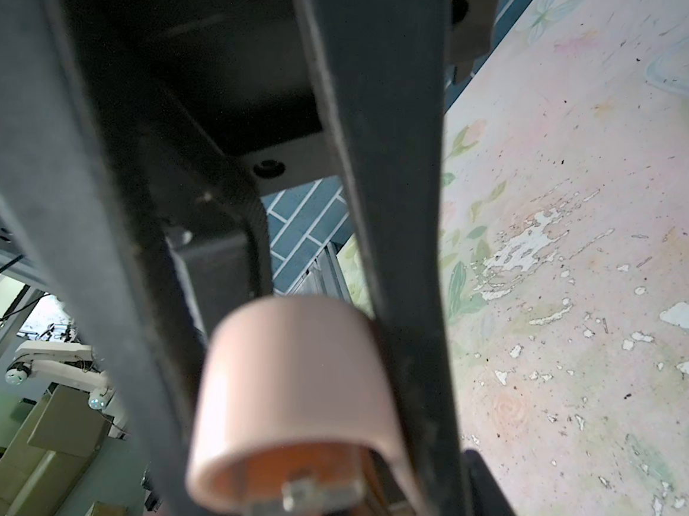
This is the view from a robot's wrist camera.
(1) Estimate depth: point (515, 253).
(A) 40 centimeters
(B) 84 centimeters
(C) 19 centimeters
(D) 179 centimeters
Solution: A
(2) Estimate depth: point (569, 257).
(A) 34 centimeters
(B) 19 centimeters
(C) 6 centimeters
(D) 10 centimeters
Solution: A
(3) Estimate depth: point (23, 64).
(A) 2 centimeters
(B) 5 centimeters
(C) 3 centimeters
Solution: B
